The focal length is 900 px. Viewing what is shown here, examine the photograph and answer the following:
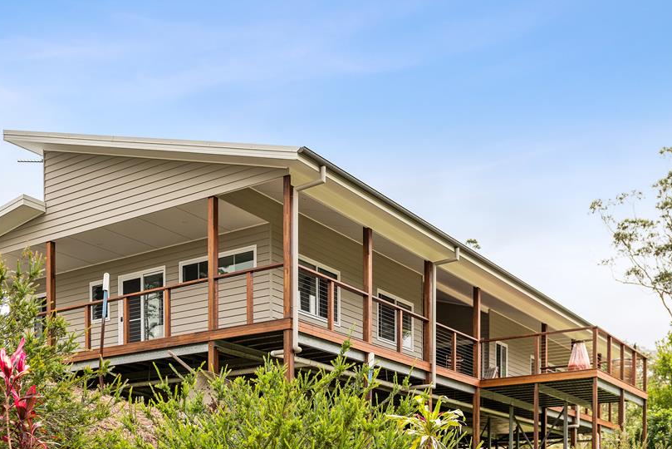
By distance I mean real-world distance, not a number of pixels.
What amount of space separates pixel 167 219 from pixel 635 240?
30958mm

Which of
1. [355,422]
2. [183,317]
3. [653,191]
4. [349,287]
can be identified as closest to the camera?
[355,422]

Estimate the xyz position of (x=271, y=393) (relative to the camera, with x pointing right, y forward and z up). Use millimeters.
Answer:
(-686, 9457, -1787)

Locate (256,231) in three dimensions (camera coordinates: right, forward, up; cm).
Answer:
(-162, 1814, -14)

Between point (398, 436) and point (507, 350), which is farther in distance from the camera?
point (507, 350)

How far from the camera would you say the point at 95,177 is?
17.8m

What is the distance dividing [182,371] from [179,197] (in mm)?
3322

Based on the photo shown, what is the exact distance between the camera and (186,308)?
19129 millimetres

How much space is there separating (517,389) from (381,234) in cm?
612

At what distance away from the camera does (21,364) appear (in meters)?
8.93

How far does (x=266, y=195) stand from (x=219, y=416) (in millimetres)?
8078

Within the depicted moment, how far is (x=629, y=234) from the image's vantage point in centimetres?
4316

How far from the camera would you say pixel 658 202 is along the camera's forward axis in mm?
42438

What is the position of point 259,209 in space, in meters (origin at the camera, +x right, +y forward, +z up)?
(-1.49, 17.39, 0.30)

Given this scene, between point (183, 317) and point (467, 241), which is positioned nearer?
point (183, 317)

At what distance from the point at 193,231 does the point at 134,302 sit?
8.04 ft

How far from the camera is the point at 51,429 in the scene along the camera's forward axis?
9.78m

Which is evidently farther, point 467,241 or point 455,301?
point 467,241

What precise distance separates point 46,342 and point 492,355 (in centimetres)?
1811

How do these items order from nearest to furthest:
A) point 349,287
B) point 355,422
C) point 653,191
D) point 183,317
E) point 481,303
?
point 355,422, point 349,287, point 183,317, point 481,303, point 653,191

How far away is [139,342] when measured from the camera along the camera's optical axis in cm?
1624

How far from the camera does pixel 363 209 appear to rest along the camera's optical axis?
653 inches

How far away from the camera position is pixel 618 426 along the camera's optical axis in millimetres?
23409
